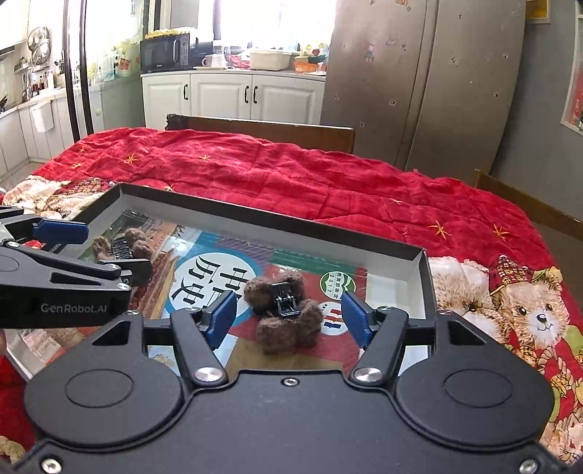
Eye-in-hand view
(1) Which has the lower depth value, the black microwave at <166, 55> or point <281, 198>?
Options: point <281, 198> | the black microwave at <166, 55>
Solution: point <281, 198>
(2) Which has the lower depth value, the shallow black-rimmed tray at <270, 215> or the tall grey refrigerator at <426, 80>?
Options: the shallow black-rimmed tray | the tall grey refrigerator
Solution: the shallow black-rimmed tray
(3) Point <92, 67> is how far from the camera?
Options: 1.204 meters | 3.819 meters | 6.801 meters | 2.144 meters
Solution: 1.204 meters
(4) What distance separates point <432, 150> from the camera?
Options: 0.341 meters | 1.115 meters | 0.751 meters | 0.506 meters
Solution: 1.115 meters
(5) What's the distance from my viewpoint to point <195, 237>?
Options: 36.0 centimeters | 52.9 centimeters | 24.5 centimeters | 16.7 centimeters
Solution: 24.5 centimeters
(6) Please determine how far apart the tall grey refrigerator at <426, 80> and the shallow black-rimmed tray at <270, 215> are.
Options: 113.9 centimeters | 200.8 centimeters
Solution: 113.9 centimeters
